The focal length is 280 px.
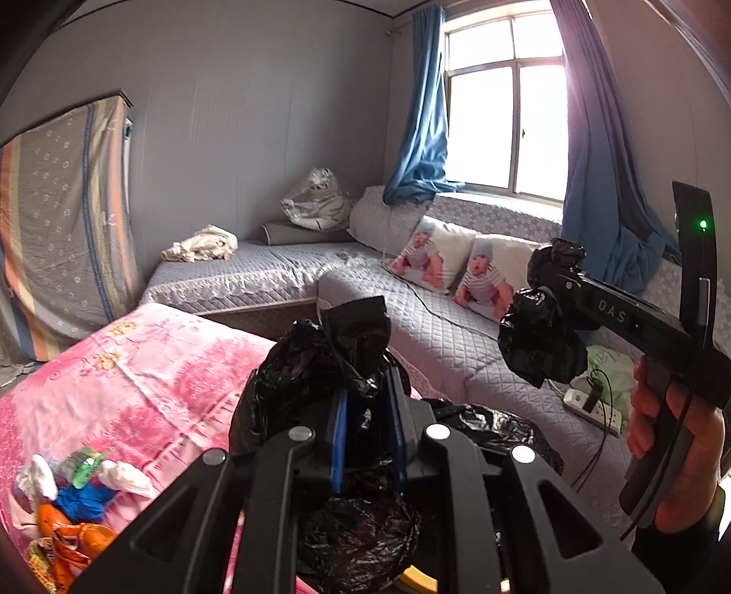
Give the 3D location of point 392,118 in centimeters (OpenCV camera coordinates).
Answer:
(25.2, -185.7, 224.8)

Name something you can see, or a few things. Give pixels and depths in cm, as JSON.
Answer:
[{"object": "pink bed", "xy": [151, 366], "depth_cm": 40.9}, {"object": "black trash bag", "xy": [315, 379], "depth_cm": 10.5}]

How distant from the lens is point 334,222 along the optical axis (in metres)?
2.201

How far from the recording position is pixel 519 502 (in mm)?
48

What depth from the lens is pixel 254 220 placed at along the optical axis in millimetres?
2082

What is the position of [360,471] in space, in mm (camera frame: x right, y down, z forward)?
(-2, 54, 83)

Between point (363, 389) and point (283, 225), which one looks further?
point (283, 225)

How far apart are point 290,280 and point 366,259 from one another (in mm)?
506

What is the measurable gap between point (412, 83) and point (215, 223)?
2121 mm

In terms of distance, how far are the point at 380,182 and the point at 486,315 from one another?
76.77 inches

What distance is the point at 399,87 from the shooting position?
2.057 m

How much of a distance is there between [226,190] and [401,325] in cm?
181.5

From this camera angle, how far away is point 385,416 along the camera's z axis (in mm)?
99

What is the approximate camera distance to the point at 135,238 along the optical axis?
1.563m

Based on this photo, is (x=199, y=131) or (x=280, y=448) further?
(x=199, y=131)

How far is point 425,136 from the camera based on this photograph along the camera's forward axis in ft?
5.670

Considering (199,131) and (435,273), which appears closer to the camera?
(435,273)

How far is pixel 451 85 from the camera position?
1721 millimetres
